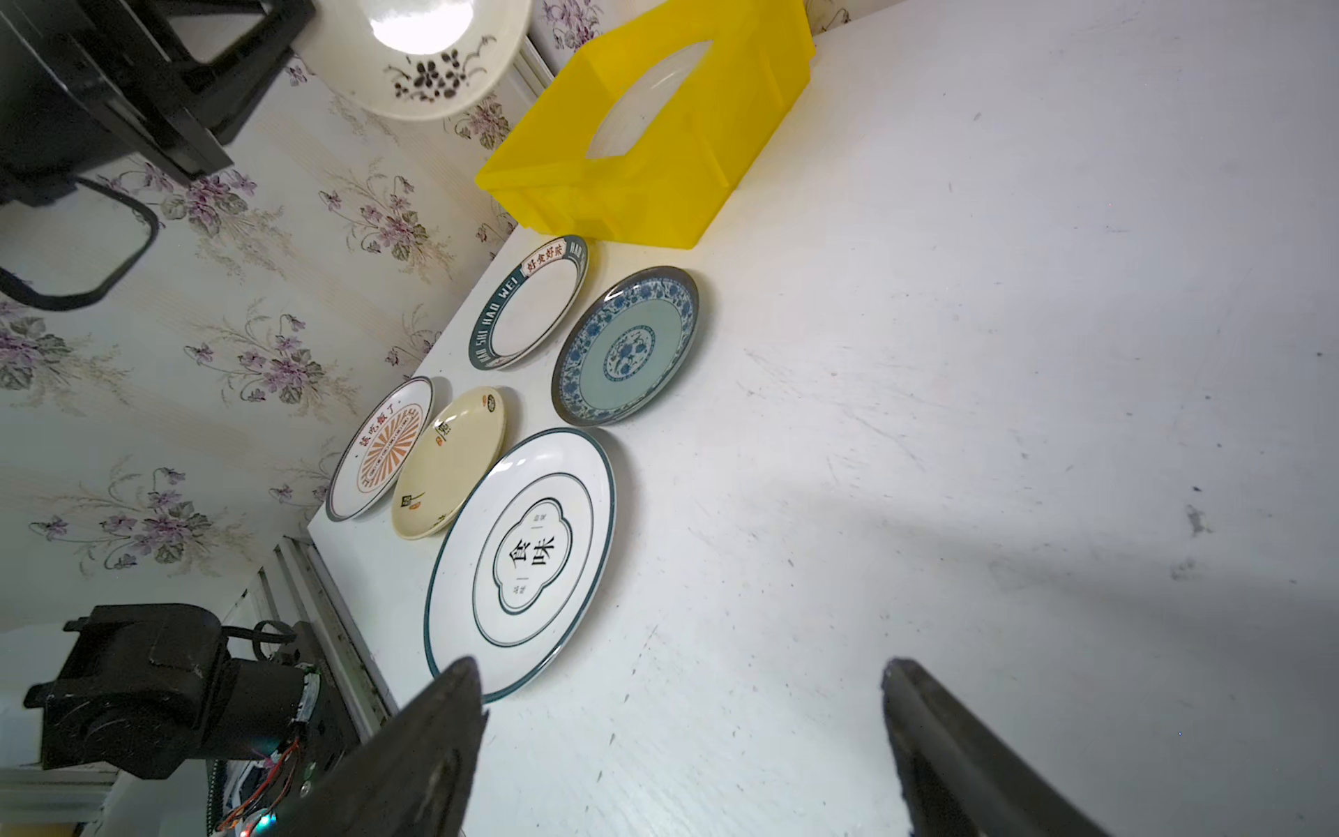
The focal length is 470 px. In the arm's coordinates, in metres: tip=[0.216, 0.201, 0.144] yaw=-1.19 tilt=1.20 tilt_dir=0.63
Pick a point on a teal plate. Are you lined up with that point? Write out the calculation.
Teal plate: at (630, 341)
Spot straight below the gripper: (858, 738)
Gap right in the picture ≈ -0.128 m
Gap up in the picture ≈ 0.277 m
Picture right, in the arm's axes = (cos(yaw), sin(yaw)) = (cos(-1.19), sin(-1.19)) = (0.372, -0.928)
Picture up, in the arm's axes = (-sin(yaw), cos(yaw)) = (0.928, 0.372)
Move = gap right × picture right + gap up × picture up = -0.128 × (0.372, -0.928) + 0.277 × (0.928, 0.372) = (0.209, 0.222) m
New position = tip + move = (0.216, 0.201) + (0.209, 0.222) = (0.425, 0.423) m
Distance to move = √(0.209² + 0.222²) = 0.305 m
Lined up (within 0.02 m)? 0.305 ≥ 0.02, so no
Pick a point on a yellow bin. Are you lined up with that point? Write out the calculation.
Yellow bin: at (648, 196)
Spot straight below the gripper: (858, 738)
Gap right in the picture ≈ -0.069 m
Gap up in the picture ≈ 0.347 m
Picture right, in the arm's axes = (cos(yaw), sin(yaw)) = (cos(-1.19), sin(-1.19)) = (0.372, -0.928)
Picture up, in the arm's axes = (-sin(yaw), cos(yaw)) = (0.928, 0.372)
Move = gap right × picture right + gap up × picture up = -0.069 × (0.372, -0.928) + 0.347 × (0.928, 0.372) = (0.296, 0.193) m
New position = tip + move = (0.216, 0.201) + (0.296, 0.193) = (0.512, 0.394) m
Distance to move = √(0.296² + 0.193²) = 0.353 m
Lined up (within 0.02 m)? 0.353 ≥ 0.02, so no
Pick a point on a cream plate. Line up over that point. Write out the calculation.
Cream plate: at (457, 448)
Spot straight below the gripper: (858, 738)
Gap right in the picture ≈ -0.344 m
Gap up in the picture ≈ 0.250 m
Picture right, in the arm's axes = (cos(yaw), sin(yaw)) = (cos(-1.19), sin(-1.19)) = (0.372, -0.928)
Picture up, in the arm's axes = (-sin(yaw), cos(yaw)) = (0.928, 0.372)
Move = gap right × picture right + gap up × picture up = -0.344 × (0.372, -0.928) + 0.250 × (0.928, 0.372) = (0.104, 0.412) m
New position = tip + move = (0.216, 0.201) + (0.104, 0.412) = (0.320, 0.613) m
Distance to move = √(0.104² + 0.412²) = 0.425 m
Already lined up (within 0.02 m)? 0.425 ≥ 0.02, so no
